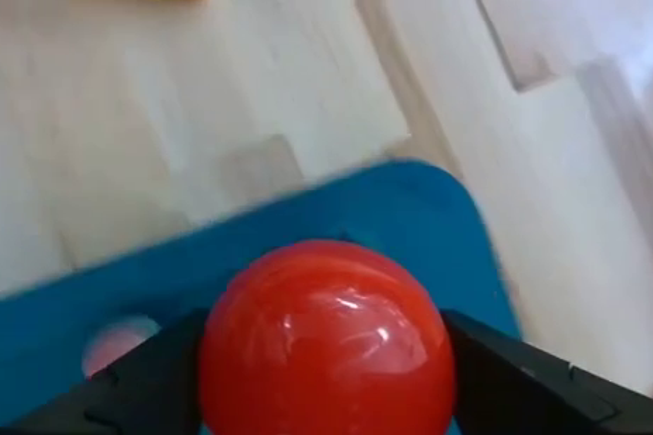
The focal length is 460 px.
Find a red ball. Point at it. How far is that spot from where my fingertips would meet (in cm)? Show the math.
Where the fingertips would meet: at (334, 328), depth ≈ 10.9 cm
Red ball: at (327, 358), depth ≈ 7.9 cm
Forward = object depth - fingertip depth = 7.9 - 10.9 = -3.0 cm
Right of the fingertips ≈ -0.4 cm
Down from the fingertips ≈ 0.0 cm
Distance = √(forward² + right² + down²) = √((-3.0)² + (-0.4)² + 0.0²) = 3.0 cm
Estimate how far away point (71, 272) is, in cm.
16.3
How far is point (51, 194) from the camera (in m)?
0.164
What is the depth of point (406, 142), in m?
0.170
